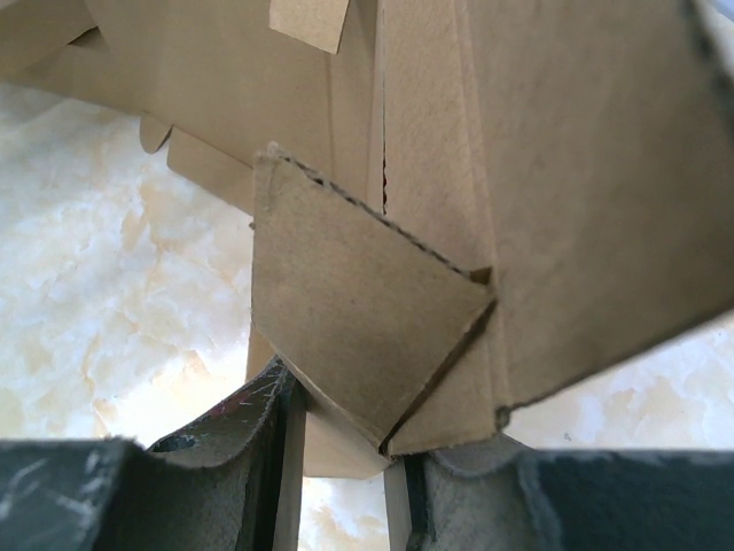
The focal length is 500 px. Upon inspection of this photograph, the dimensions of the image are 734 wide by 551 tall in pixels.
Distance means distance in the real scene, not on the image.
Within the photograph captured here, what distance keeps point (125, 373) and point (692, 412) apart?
1.017ft

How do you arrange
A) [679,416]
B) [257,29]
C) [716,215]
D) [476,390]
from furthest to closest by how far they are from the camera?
[679,416] → [257,29] → [476,390] → [716,215]

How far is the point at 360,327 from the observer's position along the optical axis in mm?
75

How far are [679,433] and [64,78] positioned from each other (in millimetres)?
442

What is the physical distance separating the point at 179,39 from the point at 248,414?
0.235m

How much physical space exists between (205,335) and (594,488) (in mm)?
275

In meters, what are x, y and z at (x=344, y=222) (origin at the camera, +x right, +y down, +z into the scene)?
(-0.003, -0.008, 0.070)

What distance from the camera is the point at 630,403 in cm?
26.6

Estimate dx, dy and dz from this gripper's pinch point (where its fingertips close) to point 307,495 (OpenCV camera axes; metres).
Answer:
(-0.024, 0.090, 0.101)

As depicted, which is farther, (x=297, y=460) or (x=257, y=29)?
(x=257, y=29)

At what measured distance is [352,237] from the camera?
70mm

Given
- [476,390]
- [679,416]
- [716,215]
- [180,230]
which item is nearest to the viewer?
[716,215]

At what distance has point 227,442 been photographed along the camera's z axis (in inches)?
2.88

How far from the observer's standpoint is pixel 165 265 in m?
0.302

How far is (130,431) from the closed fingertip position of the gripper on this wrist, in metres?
0.178

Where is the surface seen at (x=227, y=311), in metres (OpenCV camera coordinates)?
(-0.082, 0.021, 0.290)

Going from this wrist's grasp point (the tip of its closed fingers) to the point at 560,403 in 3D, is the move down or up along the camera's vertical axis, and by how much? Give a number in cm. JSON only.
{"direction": "down", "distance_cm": 4.7}

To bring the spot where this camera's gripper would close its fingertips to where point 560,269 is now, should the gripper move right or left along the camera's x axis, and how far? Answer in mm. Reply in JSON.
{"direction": "right", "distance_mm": 25}

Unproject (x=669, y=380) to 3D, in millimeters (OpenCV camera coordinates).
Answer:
(165, 57, 270)

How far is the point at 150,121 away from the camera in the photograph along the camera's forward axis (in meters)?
0.339

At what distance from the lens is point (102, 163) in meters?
0.333

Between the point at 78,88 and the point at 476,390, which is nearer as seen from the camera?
the point at 476,390

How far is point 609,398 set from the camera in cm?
26.7

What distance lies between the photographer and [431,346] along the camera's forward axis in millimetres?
67

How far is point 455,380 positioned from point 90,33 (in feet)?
1.108

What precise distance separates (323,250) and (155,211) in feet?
0.911

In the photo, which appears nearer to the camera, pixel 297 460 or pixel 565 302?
pixel 565 302
